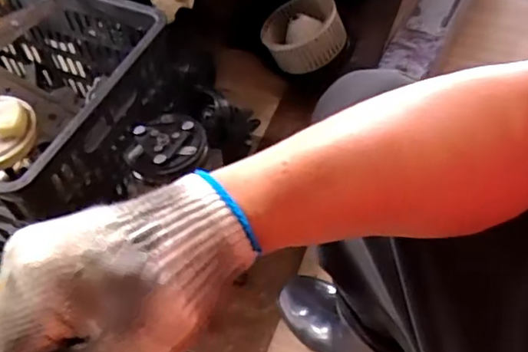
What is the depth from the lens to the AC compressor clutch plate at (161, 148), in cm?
81.2
